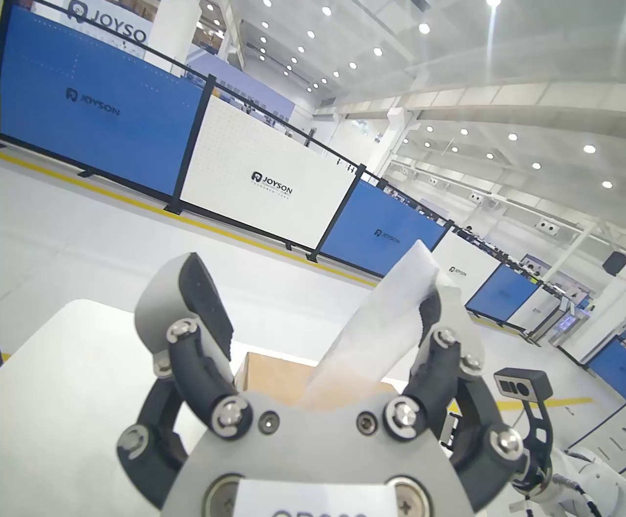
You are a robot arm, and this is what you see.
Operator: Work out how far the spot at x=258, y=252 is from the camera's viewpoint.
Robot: Around 91.2 in.
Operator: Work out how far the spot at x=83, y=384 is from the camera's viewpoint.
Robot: Around 14.1 in.
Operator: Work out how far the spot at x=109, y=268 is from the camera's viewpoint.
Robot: Around 50.8 in.
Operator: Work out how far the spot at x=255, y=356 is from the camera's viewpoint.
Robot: Around 14.8 in.
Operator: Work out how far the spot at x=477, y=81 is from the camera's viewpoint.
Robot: Around 250.3 in.
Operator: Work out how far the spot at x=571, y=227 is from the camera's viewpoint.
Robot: Around 239.7 in.
